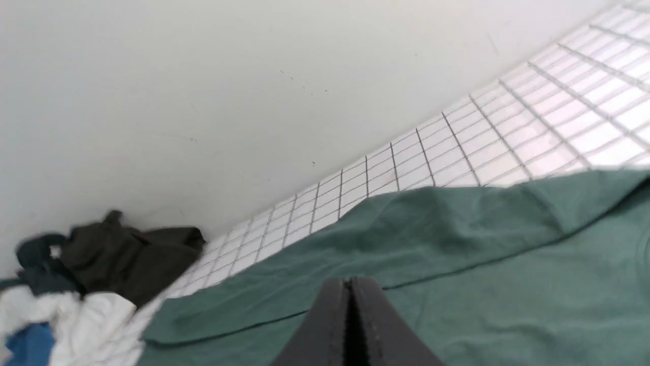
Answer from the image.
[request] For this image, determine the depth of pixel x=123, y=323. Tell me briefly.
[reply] I'd estimate 29.5 in.
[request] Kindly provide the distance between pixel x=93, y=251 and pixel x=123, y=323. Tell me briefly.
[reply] That's roughly 5.6 in.
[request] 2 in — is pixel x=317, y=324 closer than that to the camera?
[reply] No.
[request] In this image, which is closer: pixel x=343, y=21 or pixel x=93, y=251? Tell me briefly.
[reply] Pixel x=343, y=21 is the nearer one.
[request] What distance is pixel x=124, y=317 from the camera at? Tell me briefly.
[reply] 29.5 in from the camera.
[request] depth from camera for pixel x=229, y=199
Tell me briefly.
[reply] Roughly 33.8 in.
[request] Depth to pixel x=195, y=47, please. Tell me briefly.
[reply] 28.3 in, roughly.
